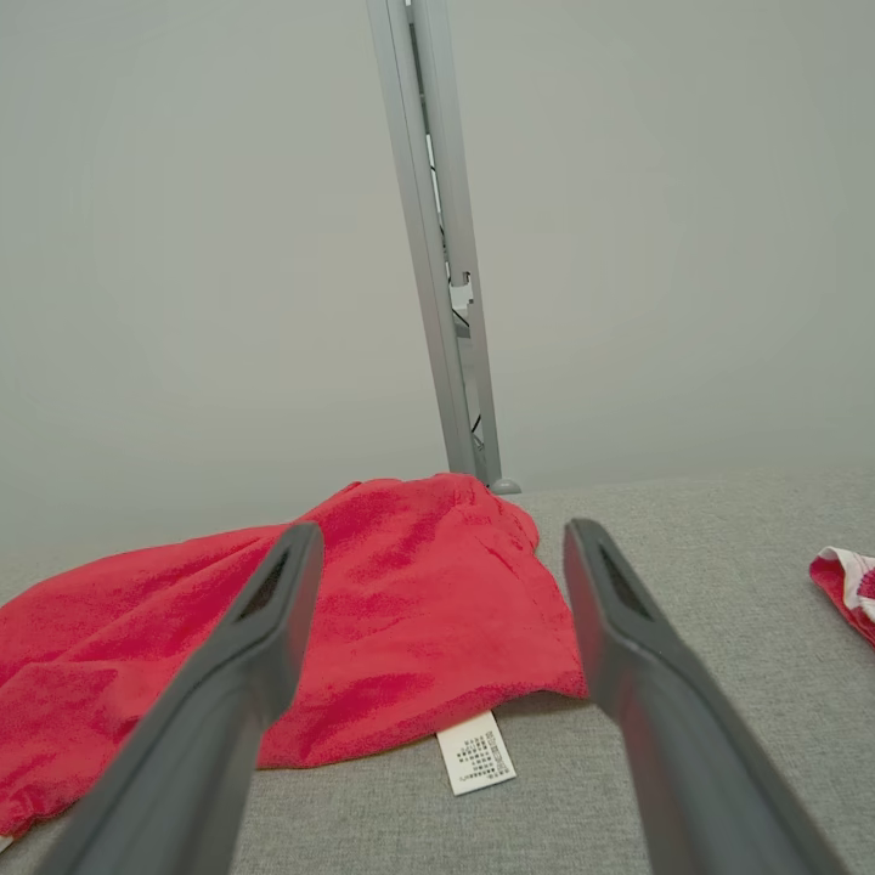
Width across the label, please. (in cm)
~2.5 cm.
What's the z-distance of the label from the camera, in cm?
~23.5 cm.
